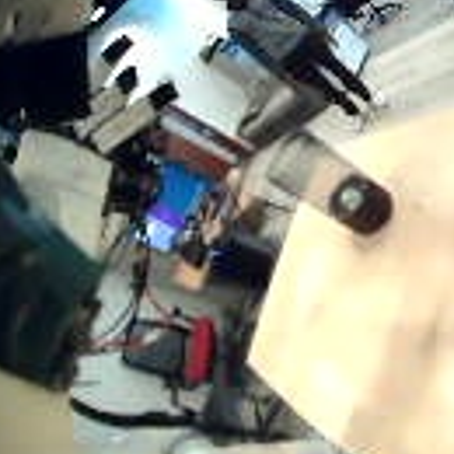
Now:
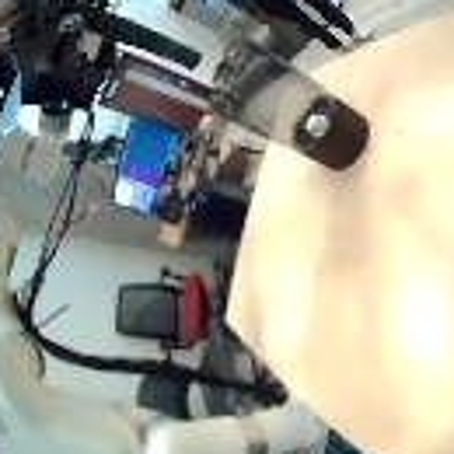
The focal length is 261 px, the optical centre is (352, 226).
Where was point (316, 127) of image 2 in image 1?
[349, 200]
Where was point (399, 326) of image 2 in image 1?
[417, 373]
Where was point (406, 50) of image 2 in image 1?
[427, 135]
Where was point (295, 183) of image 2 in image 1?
[324, 244]
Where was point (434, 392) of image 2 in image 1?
[447, 430]
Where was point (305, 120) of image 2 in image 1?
[340, 193]
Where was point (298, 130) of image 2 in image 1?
[333, 201]
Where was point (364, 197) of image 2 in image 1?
[386, 260]
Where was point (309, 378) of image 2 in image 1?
[329, 421]
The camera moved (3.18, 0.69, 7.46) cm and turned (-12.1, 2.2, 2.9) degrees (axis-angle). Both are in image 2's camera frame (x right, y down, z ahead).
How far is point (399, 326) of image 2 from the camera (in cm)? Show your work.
Same point in image 1: (417, 373)
Lens distortion: too large to triangulate
Estimated depth ≈ 33.4 cm
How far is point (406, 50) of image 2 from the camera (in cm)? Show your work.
Same point in image 1: (427, 135)
Lens distortion: too large to triangulate
Estimated depth ≈ 43.5 cm
